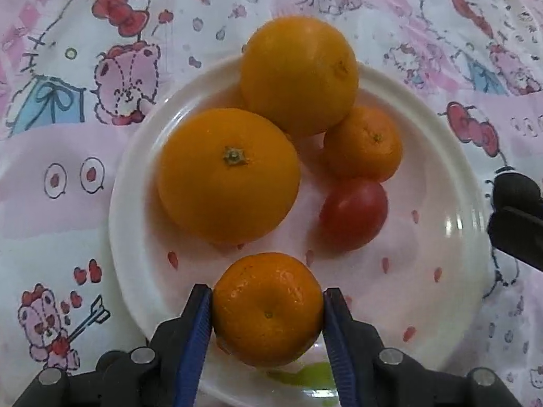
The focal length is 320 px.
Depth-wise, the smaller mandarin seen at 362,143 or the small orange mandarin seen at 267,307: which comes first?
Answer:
small orange mandarin
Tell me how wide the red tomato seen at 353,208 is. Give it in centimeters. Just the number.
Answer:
3.3
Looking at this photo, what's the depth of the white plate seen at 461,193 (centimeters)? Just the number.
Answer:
16.4
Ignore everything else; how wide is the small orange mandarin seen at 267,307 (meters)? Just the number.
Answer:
0.038
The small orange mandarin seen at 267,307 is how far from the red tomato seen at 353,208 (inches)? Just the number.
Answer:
2.7
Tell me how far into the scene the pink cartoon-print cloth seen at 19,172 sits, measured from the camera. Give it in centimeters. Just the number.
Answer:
13.8
